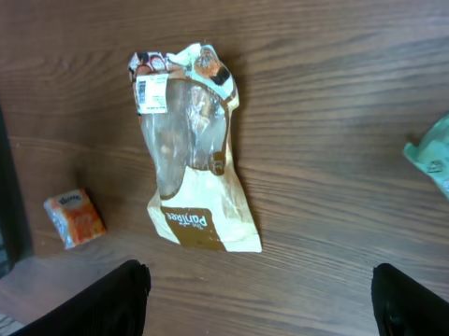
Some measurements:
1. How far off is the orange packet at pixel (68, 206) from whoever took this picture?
About 41.6 centimeters
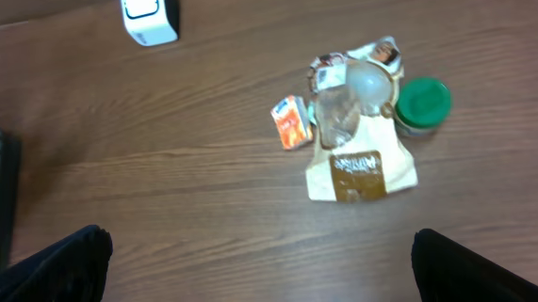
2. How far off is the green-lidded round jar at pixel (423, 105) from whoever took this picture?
About 39.2 centimeters
